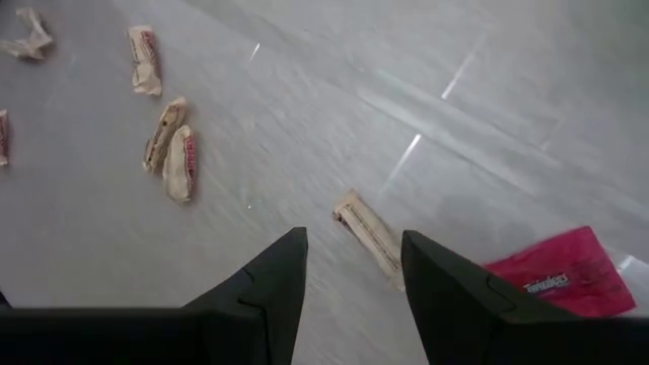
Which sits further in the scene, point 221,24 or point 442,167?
point 221,24

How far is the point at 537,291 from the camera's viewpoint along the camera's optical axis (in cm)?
21.3

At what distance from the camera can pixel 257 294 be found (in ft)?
0.20

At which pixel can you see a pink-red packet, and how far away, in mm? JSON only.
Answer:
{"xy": [557, 287], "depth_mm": 210}

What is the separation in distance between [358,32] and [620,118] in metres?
0.19

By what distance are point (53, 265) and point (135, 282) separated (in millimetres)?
140

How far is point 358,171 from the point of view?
10.49 inches

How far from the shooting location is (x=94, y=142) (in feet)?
1.27

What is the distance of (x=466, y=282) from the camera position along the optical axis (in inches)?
2.75

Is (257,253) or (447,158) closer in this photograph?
(447,158)

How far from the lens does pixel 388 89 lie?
10.36 inches

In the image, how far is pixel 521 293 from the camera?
0.215 feet

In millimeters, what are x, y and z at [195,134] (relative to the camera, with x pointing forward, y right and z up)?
(333, -132, 50)

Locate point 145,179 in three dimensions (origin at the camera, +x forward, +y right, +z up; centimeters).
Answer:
(35.2, -19.4, 0.4)

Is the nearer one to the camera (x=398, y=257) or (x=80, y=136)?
(x=398, y=257)

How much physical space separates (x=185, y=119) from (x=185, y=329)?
34.1cm

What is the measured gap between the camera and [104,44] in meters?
0.40

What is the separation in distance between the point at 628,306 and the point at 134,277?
16.26 inches
